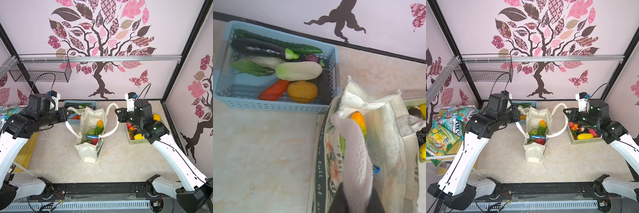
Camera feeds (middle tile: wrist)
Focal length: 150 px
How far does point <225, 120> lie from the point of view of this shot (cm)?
~44.3 cm

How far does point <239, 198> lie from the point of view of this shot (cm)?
~39.2 cm

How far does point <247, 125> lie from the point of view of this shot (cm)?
~44.7 cm

